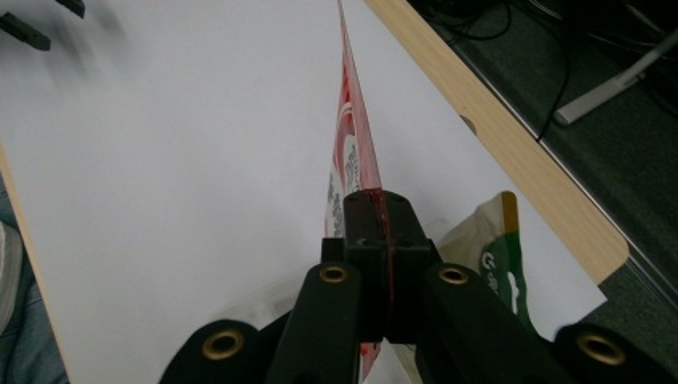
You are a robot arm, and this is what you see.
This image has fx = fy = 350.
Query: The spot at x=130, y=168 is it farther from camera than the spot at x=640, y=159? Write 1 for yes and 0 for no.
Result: 0
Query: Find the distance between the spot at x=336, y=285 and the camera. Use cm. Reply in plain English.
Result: In this image, the depth of the spot at x=336, y=285 is roughly 6.9 cm.
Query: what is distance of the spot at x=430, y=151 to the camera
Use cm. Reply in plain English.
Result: The depth of the spot at x=430, y=151 is 43.7 cm.
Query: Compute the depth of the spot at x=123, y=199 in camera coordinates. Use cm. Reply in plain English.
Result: The z-distance from the camera to the spot at x=123, y=199 is 37.6 cm.
